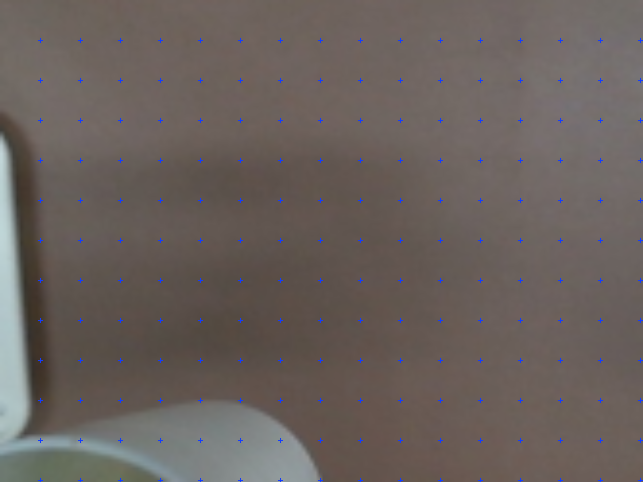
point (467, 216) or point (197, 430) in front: point (197, 430)
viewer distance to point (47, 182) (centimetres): 46.3
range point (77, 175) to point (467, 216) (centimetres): 24.1
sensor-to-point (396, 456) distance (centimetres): 45.6
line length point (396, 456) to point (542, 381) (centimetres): 10.4
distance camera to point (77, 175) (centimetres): 45.9
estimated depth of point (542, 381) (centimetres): 43.7
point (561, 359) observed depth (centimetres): 43.3
